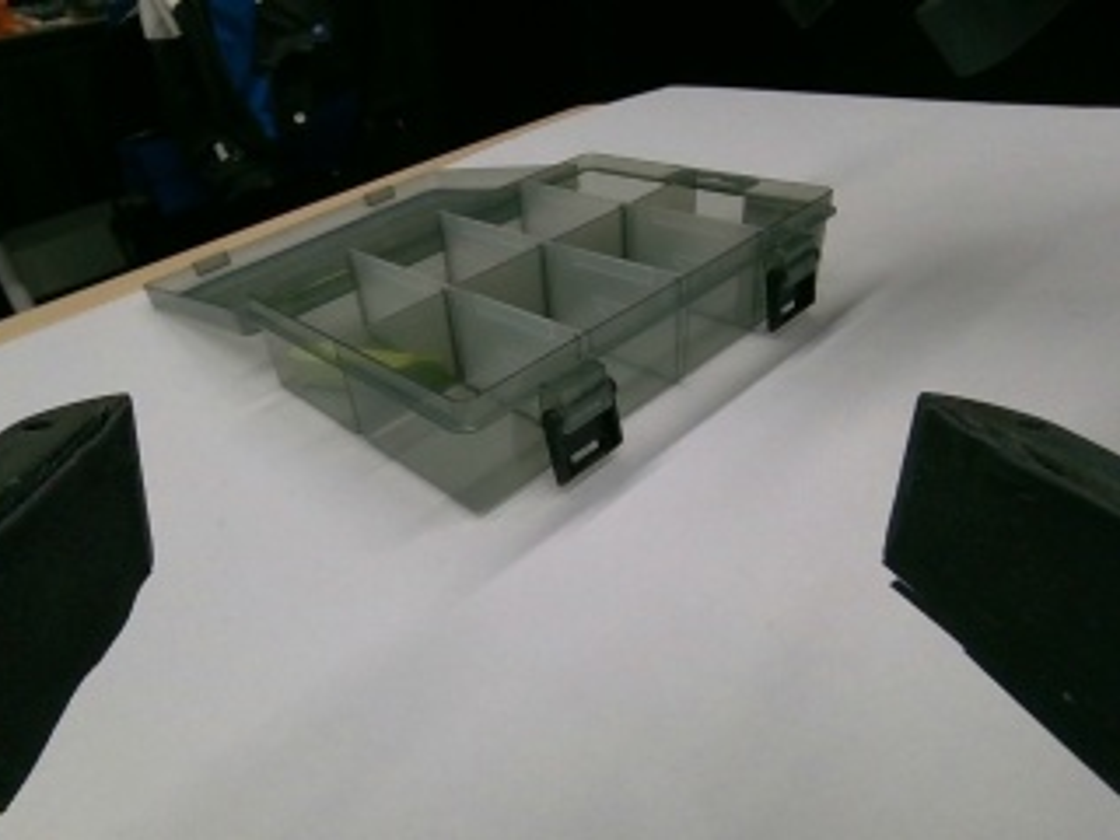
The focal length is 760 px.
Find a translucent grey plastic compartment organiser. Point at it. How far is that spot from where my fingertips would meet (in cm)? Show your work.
Where the fingertips would meet: at (533, 434), depth ≈ 11.2 cm
Translucent grey plastic compartment organiser: at (484, 309), depth ≈ 25.8 cm
Ahead = object depth − fingertip depth = 25.8 − 11.2 = 14.6 cm
Right of the fingertips ≈ -0.4 cm
Down from the fingertips ≈ -4.0 cm
Straight-line distance = √(ahead² + right² + down²) = √(14.6² + (-0.4)² + (-4.0)²) = 15.1 cm
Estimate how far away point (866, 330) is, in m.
0.293
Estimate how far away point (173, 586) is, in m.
0.221
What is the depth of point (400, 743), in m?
0.169
